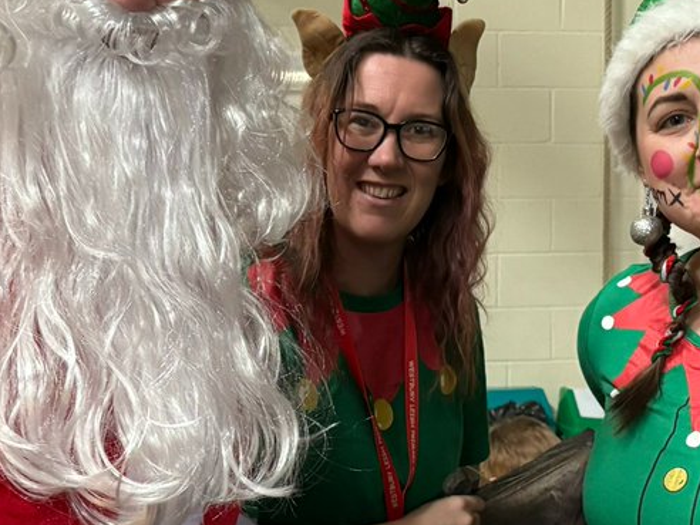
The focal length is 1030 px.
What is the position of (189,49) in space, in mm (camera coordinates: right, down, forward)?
(-178, -238, 1147)

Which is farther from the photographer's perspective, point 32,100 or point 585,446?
point 585,446

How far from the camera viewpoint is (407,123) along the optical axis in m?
1.59

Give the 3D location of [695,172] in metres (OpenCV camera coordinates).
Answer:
(0.42, -0.11, 1.23)

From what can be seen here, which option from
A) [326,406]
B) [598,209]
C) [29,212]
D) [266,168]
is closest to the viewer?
[29,212]

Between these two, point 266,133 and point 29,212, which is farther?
point 266,133

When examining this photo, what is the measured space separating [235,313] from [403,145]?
0.52 metres

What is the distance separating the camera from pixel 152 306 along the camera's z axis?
1.10 meters

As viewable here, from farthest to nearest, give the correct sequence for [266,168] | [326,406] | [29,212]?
[326,406], [266,168], [29,212]

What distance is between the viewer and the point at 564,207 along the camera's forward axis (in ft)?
12.1

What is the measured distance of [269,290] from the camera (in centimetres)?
142

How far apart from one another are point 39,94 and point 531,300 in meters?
2.84

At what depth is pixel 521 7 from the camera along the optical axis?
3.59 metres

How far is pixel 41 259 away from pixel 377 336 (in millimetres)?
694

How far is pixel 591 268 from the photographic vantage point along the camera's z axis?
12.2 feet

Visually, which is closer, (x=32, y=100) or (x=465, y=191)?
(x=32, y=100)

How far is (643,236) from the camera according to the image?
4.56 feet

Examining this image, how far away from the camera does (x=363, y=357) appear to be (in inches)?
63.9

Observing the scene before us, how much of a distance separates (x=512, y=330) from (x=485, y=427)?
76.4 inches

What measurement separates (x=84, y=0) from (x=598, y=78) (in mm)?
2889

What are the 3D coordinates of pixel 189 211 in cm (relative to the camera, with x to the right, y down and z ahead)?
(-18, -6, 115)

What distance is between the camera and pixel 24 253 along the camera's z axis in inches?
41.6

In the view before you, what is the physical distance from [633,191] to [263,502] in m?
2.55
